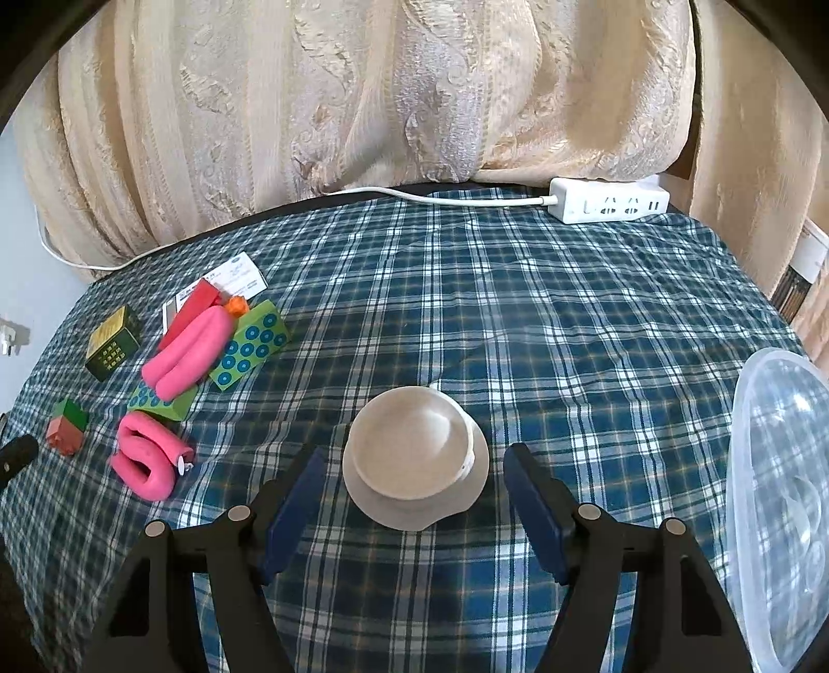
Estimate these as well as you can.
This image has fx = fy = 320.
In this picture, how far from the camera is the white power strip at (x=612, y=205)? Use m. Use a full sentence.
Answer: Looking through the camera, the white power strip at (x=612, y=205) is about 0.269 m away.
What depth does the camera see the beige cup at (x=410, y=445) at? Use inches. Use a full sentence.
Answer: Relative to the camera, the beige cup at (x=410, y=445) sits at a depth of 4.3 in.
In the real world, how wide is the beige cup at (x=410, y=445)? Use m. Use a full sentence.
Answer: In reality, the beige cup at (x=410, y=445) is 0.044 m wide.
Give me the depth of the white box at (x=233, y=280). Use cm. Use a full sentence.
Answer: Measured from the camera, the white box at (x=233, y=280) is 23.8 cm away.
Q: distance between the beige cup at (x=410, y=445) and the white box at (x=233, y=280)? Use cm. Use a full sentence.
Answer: Taking depth into account, the beige cup at (x=410, y=445) and the white box at (x=233, y=280) are 22.6 cm apart.
